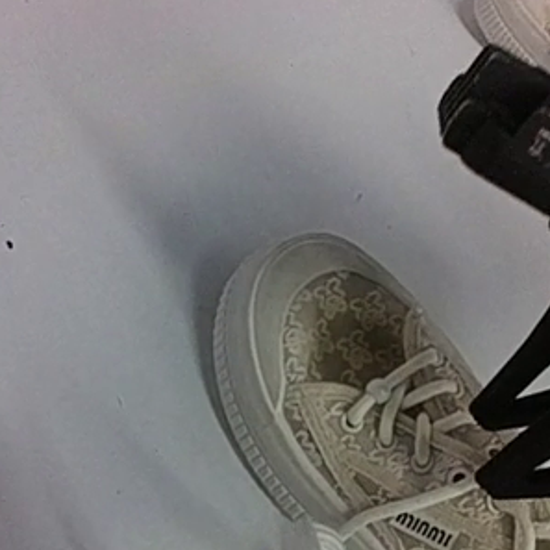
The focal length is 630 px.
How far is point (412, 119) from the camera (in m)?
0.376
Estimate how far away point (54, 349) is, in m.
0.276
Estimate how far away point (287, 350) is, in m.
0.247
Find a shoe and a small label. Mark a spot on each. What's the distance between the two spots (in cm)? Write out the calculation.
Shoe: at (345, 391), depth ~ 24.4 cm
Small label: at (406, 523), depth ~ 22.5 cm
Difference in the image plane ~ 5.2 cm
Depth difference = 24.4 - 22.5 = 1.9 cm
Straight-line distance = sqrt(difference in the image plane**2 + depth difference**2) = sqrt(5.2**2 + 1.9**2) = 5.5 cm
